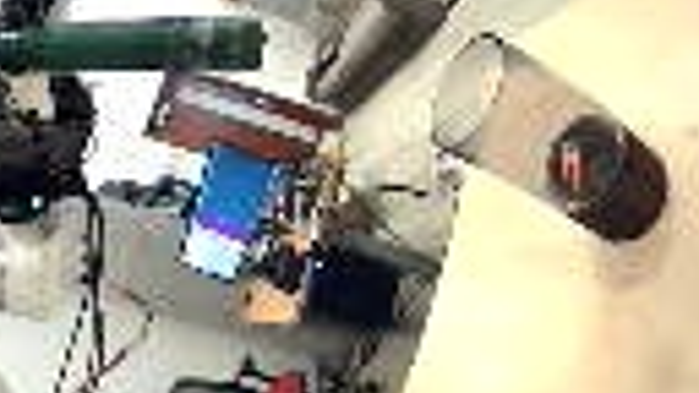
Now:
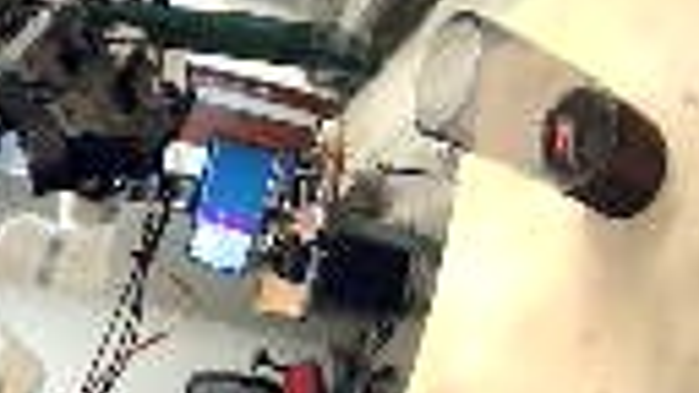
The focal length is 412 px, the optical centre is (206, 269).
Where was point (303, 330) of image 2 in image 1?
[295, 340]
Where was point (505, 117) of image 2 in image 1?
[517, 137]
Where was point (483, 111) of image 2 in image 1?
[498, 131]
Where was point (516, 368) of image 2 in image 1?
[511, 383]
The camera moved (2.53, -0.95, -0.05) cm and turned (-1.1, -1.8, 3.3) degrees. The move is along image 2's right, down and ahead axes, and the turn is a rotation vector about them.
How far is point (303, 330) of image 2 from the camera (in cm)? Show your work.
In image 1: (295, 340)
Lens distortion: small
Corrected for the turn = (295, 340) rotated by (1.1, 1.8, -3.3) degrees = (312, 327)
Shift in x = 312 - 303 = 9 px, too small to triangulate
Estimated depth ≈ 278.2 cm
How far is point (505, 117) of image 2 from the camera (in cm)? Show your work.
In image 1: (517, 137)
Lens distortion: too large to triangulate
Estimated depth ≈ 27.3 cm
